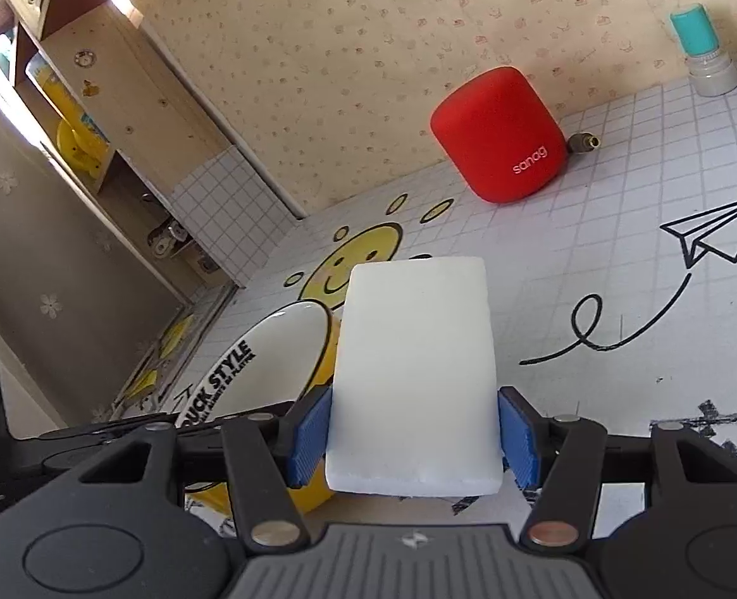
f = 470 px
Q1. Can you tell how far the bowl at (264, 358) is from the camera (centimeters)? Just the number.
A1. 27.2

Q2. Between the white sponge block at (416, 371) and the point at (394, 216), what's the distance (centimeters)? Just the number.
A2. 32.9

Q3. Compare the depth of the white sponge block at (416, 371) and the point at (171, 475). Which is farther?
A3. white sponge block at (416, 371)

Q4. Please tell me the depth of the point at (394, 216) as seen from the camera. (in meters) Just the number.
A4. 0.452

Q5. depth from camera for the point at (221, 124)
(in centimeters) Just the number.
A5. 60.3

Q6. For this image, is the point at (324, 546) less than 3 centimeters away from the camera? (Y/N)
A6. N

